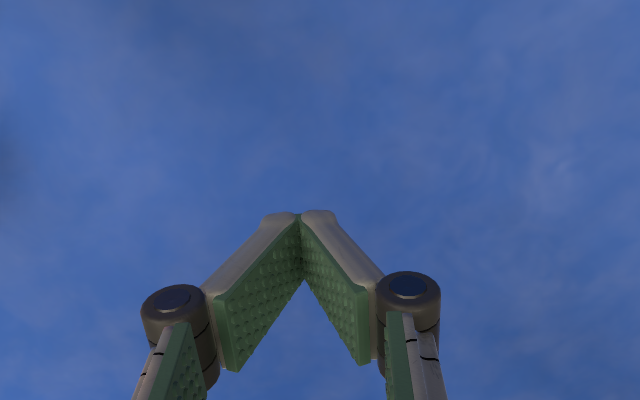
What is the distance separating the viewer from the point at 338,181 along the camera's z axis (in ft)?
0.920

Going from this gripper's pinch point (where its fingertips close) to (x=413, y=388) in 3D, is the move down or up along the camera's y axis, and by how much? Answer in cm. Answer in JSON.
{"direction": "down", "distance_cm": 1.7}

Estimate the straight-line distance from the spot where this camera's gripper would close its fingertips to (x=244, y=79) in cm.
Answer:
13.4

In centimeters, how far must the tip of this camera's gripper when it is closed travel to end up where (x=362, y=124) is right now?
12.8

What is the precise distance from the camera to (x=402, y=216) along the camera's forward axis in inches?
11.43

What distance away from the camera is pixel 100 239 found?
299 mm

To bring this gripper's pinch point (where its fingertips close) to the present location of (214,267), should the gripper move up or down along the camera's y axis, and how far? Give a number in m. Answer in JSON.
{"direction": "down", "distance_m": 0.026}

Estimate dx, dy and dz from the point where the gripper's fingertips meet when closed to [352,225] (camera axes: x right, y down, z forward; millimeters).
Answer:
(27, -2, 136)

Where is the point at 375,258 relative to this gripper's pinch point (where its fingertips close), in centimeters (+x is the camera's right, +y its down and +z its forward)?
(4.2, 2.0, 14.6)

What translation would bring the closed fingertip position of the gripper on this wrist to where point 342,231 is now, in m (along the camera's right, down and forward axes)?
(0.013, -0.008, -0.012)

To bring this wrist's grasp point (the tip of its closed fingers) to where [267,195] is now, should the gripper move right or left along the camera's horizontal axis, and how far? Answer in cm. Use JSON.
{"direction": "left", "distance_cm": 2.6}

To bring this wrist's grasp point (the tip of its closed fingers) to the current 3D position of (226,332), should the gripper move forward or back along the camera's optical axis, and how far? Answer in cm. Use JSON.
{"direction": "back", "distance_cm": 3.7}

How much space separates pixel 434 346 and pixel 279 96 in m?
0.184

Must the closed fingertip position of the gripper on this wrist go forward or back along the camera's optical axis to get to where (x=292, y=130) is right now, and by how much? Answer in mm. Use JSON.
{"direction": "forward", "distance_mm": 110}

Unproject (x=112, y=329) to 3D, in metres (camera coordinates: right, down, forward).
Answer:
(-0.146, 0.091, 0.329)

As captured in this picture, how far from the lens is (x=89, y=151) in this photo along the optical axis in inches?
10.77

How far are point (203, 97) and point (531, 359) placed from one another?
28.8 centimetres

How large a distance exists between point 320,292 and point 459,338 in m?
0.222

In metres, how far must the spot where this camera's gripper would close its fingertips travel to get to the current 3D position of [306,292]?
0.164

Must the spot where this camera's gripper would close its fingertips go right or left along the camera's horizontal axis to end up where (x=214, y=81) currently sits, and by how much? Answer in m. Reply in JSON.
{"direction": "left", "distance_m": 0.051}
